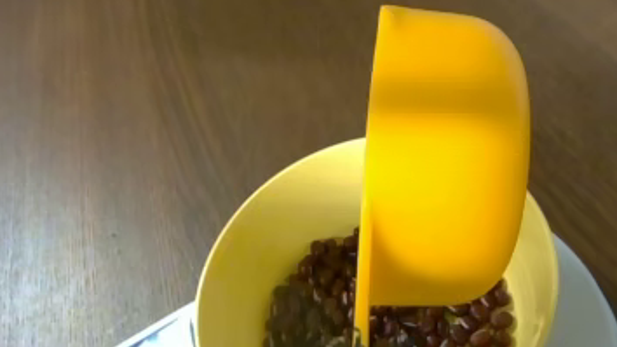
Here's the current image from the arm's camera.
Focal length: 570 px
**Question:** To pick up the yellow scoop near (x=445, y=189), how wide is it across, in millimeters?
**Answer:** 28

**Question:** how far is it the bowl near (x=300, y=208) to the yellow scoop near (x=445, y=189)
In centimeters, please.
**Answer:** 14.0

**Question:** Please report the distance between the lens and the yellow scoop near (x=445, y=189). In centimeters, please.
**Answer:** 9.6

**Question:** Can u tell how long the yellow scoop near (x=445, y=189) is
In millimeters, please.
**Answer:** 54

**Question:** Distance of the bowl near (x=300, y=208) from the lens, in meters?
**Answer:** 0.229

